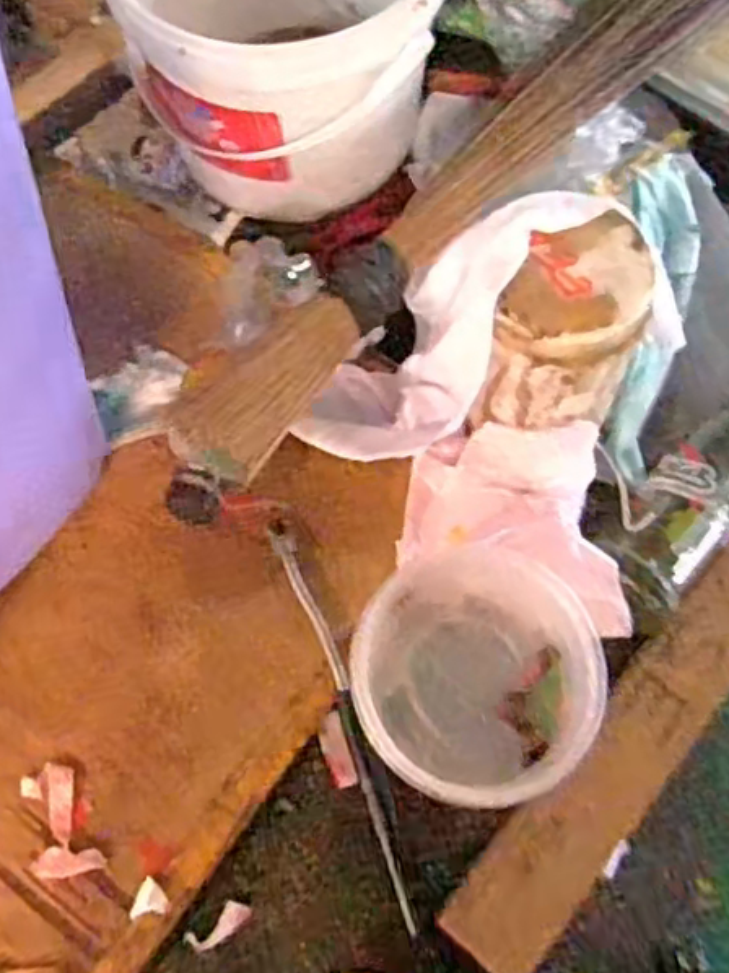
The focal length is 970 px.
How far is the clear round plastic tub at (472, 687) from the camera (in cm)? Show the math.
Endpoints: (481, 543), (481, 811)
Physical size ~ 13.0 cm
Apparent size = 811 - 543 = 268 px
Distance from the camera = focal length * physical size / apparent size = 970 * 13.0 / 268 = 47.1 cm
